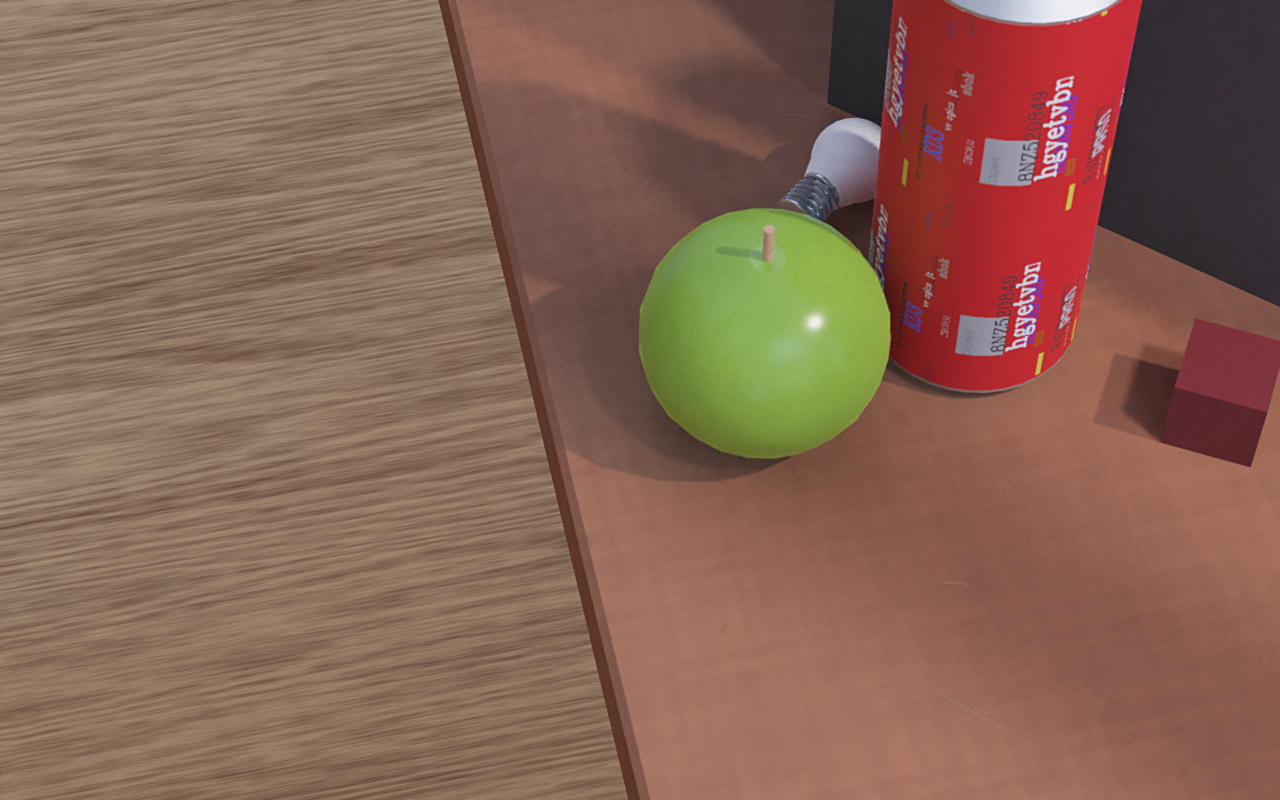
**Depth of the bulb at (837, 170) from the viewer?**
About 666 mm from the camera.

**Depth of the surface at (266, 36) from the viewer?**
About 1793 mm from the camera.

**Depth of the cube at (1222, 392) from the viewer?**
About 616 mm from the camera.

**Depth of the surface at (353, 615) from the viewer?**
About 1509 mm from the camera.

**Depth of the surface at (1076, 743) from the viewer?**
About 585 mm from the camera.

